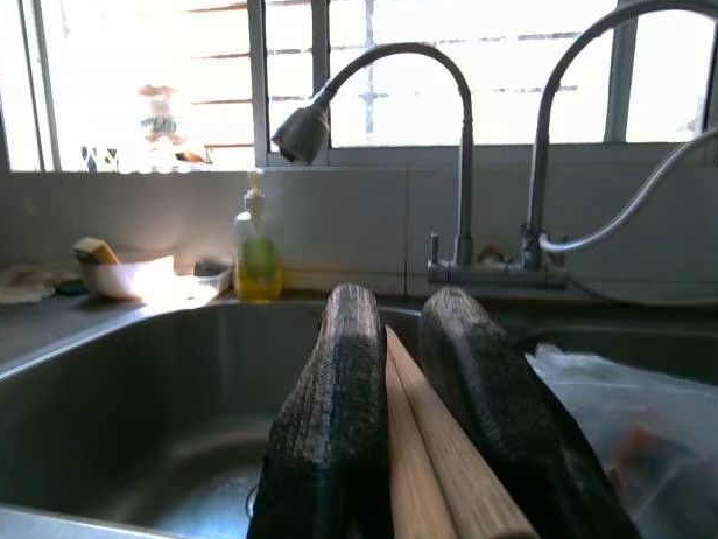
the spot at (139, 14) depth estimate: 900 mm.
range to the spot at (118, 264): 689 mm.
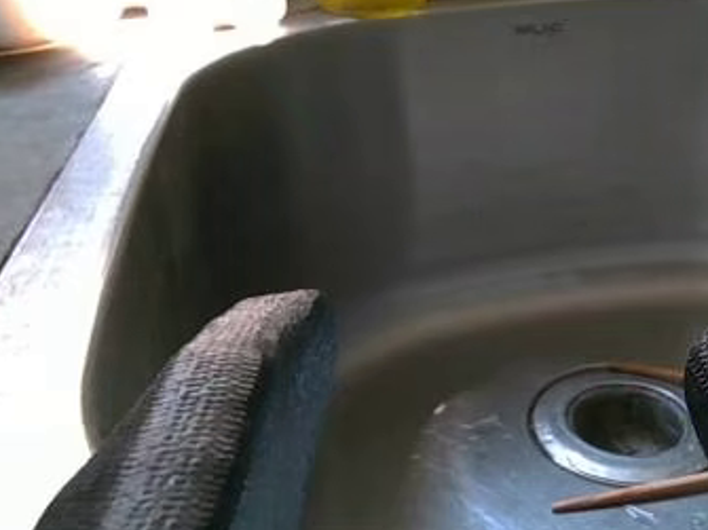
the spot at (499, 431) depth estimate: 477 mm.
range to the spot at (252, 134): 450 mm.
